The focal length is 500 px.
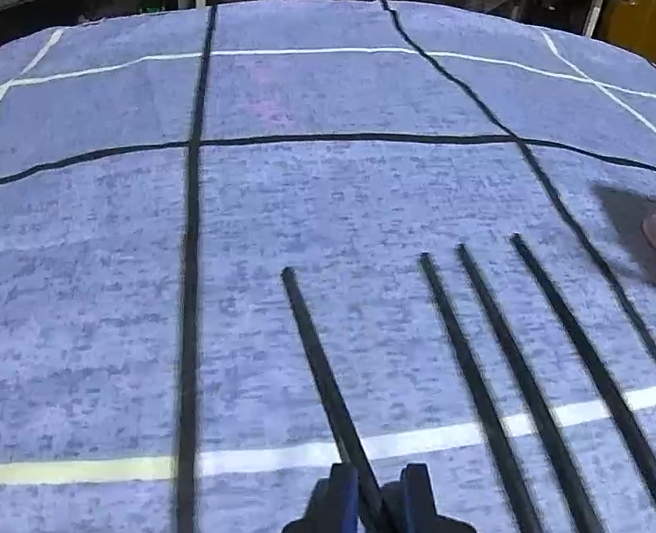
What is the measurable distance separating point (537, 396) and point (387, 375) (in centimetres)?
4.7

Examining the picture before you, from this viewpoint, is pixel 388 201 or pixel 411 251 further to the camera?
pixel 388 201

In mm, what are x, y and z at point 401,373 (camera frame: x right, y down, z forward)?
(22, 31, 145)

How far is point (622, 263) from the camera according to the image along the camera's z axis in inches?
7.52

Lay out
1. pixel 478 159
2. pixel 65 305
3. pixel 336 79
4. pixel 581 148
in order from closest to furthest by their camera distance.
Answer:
pixel 65 305
pixel 478 159
pixel 581 148
pixel 336 79

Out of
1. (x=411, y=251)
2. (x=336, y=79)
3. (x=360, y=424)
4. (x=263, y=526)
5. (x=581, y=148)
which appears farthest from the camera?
(x=336, y=79)

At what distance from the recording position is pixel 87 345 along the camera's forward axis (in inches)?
5.75

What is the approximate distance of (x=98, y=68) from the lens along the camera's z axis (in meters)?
0.322

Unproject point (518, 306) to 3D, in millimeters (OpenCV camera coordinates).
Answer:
(67, 13, 168)

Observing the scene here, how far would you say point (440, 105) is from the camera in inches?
11.05

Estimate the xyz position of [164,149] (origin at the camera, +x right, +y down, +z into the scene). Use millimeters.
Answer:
(-79, -59, 231)

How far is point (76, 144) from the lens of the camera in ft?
0.776

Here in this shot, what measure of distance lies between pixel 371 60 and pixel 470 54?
0.319 ft

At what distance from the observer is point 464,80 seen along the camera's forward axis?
32.1 cm

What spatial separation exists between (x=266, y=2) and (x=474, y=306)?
38.8 centimetres

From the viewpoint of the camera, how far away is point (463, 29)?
425mm

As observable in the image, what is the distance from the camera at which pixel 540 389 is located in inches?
5.59

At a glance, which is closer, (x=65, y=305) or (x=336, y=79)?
(x=65, y=305)

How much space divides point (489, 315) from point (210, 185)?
0.410 feet

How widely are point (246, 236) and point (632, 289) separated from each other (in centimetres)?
15.6

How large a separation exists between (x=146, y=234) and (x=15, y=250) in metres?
0.058

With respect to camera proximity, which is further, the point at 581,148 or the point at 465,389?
the point at 581,148

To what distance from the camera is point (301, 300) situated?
16.4cm
